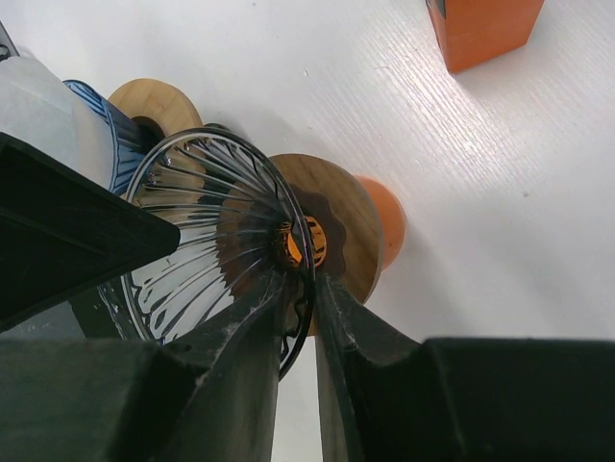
The horizontal offset in the image from the tool tip to the orange box at (477,31) is 106mm to the right.
The depth of the orange box at (477,31) is 225mm.
